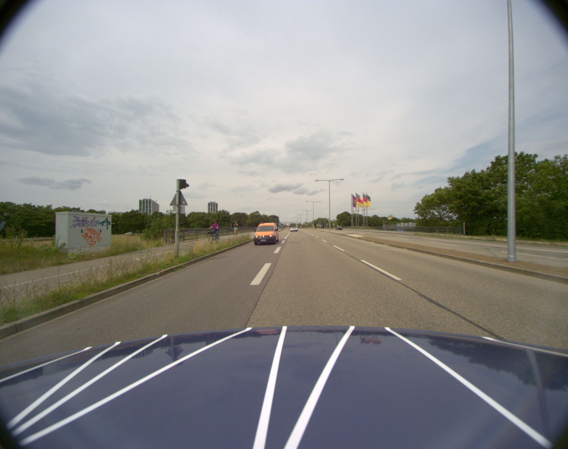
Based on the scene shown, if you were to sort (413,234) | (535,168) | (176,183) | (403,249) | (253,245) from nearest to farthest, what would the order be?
(176,183)
(403,249)
(253,245)
(535,168)
(413,234)

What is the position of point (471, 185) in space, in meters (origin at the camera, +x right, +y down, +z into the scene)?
(23.22, -5.12, 24.86)

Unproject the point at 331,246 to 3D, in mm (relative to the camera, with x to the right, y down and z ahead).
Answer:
(3254, 1416, 14032)

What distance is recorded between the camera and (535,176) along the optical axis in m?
19.1

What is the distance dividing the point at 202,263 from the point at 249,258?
7.45 ft

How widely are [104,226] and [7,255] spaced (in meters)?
3.42

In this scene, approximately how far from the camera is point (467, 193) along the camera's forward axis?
24.5m

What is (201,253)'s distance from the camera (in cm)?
1053

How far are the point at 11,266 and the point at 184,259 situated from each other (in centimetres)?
506

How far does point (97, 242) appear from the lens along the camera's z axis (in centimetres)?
1052

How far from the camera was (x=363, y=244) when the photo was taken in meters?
14.9

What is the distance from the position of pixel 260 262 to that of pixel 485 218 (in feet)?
99.2

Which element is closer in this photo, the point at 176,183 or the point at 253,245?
the point at 176,183

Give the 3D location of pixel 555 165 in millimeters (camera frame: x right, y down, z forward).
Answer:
(25026, -5625, 18481)

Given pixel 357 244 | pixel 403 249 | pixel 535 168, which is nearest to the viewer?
pixel 403 249

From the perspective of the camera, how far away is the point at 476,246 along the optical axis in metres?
15.1

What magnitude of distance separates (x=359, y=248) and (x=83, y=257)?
47.7 feet

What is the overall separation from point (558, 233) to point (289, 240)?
84.6 feet

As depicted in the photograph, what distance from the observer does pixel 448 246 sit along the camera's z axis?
1395 cm

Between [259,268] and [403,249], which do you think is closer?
[259,268]

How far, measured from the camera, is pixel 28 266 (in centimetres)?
681

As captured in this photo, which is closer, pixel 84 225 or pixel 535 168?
pixel 84 225

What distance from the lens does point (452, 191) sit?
2908 cm
